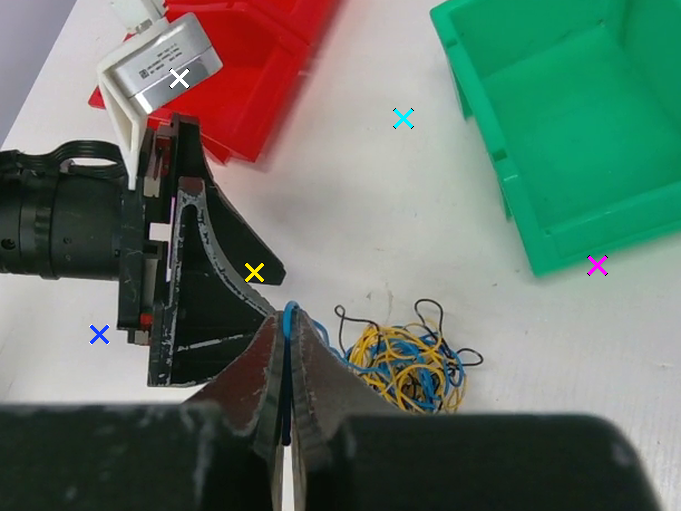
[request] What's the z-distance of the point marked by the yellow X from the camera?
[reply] 32.8 cm.
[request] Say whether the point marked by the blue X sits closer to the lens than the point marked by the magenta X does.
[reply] No.
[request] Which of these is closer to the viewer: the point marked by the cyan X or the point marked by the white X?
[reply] The point marked by the white X.
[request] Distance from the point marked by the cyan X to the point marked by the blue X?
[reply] 34.2 cm.
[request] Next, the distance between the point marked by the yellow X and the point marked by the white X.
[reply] 15.4 cm.
